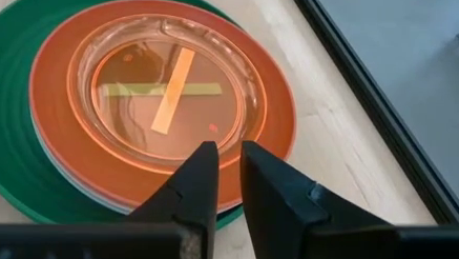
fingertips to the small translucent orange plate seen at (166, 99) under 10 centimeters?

no

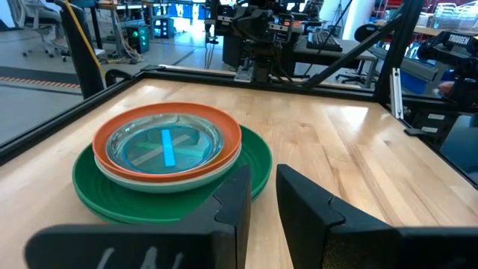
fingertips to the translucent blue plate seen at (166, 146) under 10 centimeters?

no

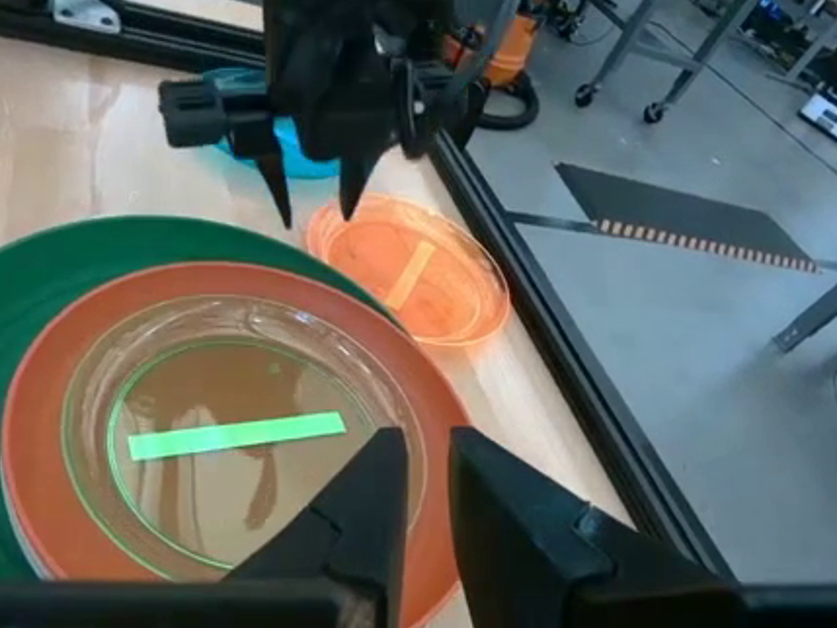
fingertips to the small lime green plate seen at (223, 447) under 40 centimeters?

yes

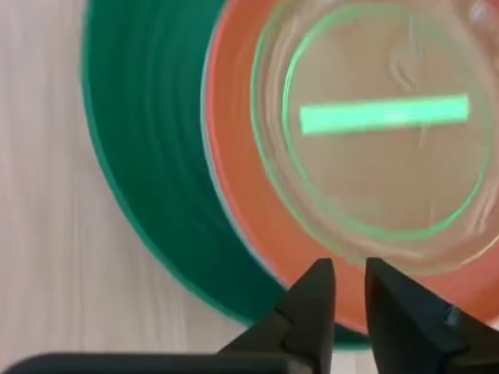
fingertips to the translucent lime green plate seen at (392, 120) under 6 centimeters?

no

